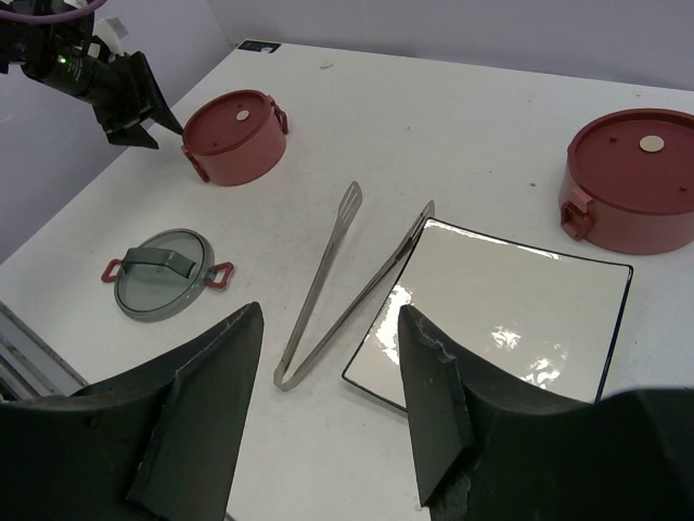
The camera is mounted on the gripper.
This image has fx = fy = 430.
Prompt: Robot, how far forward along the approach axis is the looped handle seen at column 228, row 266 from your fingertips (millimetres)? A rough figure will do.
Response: 270 mm

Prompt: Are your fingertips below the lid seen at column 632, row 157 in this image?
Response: yes

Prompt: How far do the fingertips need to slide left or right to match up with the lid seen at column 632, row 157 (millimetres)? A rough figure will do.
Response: 294 mm right

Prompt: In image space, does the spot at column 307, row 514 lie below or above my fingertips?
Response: below

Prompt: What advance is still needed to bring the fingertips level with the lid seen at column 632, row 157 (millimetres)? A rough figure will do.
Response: 276 mm

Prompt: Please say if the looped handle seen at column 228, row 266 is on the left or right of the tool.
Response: left

